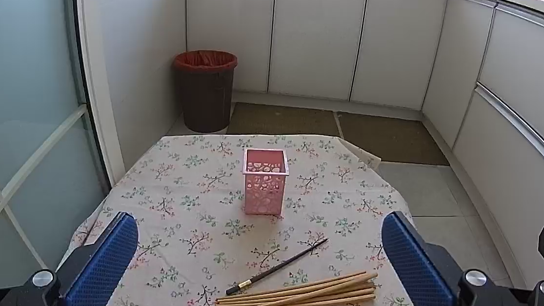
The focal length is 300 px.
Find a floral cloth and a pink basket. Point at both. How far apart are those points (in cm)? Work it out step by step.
Floral cloth: at (200, 245), depth ≈ 47.3 cm
Pink basket: at (260, 195), depth ≈ 52.0 cm
Gap in the image plane ≈ 12.7 cm
Depth gap = 52.0 - 47.3 = 4.7 cm
Total distance = √(gap in the image plane² + depth gap²) = √(12.7² + 4.7²) = 13.5 cm
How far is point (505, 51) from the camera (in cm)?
73.6
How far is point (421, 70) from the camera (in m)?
1.306
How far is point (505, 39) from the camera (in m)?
0.728
